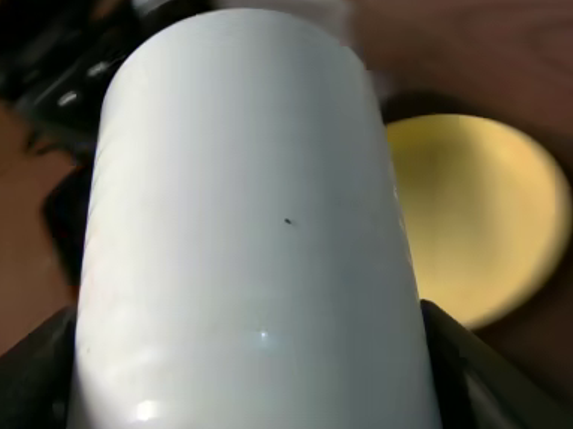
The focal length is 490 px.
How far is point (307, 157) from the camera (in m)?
0.086
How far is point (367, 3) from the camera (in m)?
0.592
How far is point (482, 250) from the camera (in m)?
0.307
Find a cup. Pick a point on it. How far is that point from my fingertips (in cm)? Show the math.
Where the fingertips would meet: at (238, 348), depth ≈ 9.5 cm
Cup: at (244, 187), depth ≈ 8.1 cm
Ahead = object depth - fingertip depth = 8.1 - 9.5 = -1.4 cm
Right of the fingertips ≈ 0.1 cm
Down from the fingertips ≈ -3.2 cm
Total distance = sqrt(ahead^2 + right^2 + down^2) = sqrt((-1.4)^2 + 0.1^2 + (-3.2)^2) = 3.5 cm
